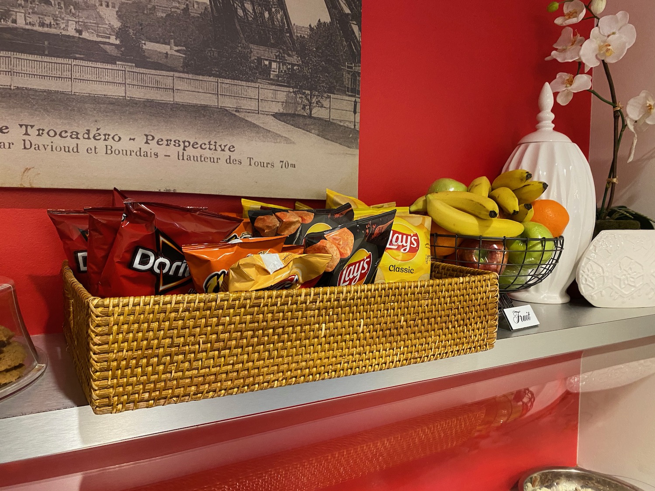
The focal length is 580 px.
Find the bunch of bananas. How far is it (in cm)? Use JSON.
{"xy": [485, 205], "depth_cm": 92.6}
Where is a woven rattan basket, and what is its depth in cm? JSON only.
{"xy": [268, 334], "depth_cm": 64.3}
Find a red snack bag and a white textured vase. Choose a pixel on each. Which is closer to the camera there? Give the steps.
Red snack bag: at (158, 248), depth ≈ 65.4 cm
White textured vase: at (560, 189), depth ≈ 111.1 cm
Compare the depths: 65.4 < 111.1
Closer to the camera: red snack bag
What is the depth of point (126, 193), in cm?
88.0
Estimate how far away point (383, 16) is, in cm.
108.5
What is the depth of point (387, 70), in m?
1.101
